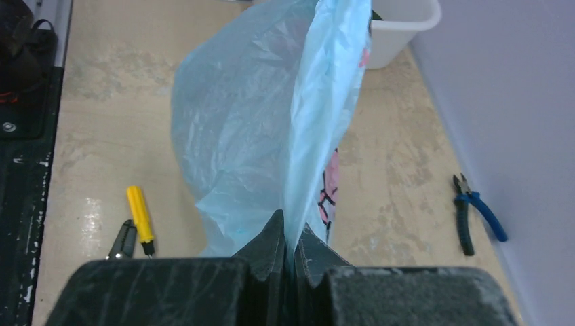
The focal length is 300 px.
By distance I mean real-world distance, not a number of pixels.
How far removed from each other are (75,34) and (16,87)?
143mm

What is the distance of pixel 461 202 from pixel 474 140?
0.148 metres

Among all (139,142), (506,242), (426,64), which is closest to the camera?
(139,142)

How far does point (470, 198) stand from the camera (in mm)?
552

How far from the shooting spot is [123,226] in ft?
1.284

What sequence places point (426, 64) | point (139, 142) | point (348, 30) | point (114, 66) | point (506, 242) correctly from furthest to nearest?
1. point (426, 64)
2. point (506, 242)
3. point (114, 66)
4. point (139, 142)
5. point (348, 30)

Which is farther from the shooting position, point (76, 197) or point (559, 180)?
point (559, 180)

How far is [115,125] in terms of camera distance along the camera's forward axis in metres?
0.452

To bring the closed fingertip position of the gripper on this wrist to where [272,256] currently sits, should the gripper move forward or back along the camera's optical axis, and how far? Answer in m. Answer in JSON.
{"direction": "back", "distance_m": 0.063}

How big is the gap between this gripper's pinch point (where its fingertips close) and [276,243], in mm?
53

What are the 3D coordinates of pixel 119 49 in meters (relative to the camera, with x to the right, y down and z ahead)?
(-0.304, -0.205, 0.509)

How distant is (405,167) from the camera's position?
56.2 cm

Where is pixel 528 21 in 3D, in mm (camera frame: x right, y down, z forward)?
(400, -247, 494)

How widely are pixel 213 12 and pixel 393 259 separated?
582mm

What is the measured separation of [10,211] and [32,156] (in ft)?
0.256

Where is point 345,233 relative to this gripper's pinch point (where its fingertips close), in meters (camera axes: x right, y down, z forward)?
(0.087, 0.082, 0.328)

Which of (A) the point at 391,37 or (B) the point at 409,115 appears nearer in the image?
(A) the point at 391,37

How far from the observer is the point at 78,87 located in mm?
463

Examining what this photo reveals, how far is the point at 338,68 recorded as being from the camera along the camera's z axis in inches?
4.76

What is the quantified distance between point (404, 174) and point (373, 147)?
0.251 feet

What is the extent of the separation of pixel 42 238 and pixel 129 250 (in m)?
0.107

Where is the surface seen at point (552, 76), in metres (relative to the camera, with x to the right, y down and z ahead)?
(0.416, -0.145, 0.466)

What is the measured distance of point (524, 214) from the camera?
519mm

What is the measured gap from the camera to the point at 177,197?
43.2 cm

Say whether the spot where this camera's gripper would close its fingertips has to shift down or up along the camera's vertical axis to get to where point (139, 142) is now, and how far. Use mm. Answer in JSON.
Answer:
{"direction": "up", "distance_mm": 64}

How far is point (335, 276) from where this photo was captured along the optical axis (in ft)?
0.109

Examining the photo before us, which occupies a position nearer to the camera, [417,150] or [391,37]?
[391,37]
